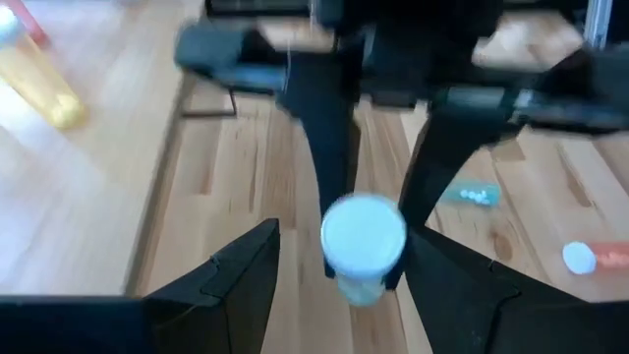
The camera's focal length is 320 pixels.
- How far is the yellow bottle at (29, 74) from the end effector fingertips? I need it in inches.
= 7.3
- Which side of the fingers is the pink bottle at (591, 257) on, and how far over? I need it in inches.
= right 9.1
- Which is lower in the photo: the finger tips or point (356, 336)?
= point (356, 336)
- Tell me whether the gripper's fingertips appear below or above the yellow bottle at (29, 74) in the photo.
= below
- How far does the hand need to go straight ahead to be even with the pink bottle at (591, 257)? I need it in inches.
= 5.6
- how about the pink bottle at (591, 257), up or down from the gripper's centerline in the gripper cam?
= down
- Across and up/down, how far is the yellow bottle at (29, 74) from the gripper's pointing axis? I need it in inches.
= left 6.4, then up 2.0
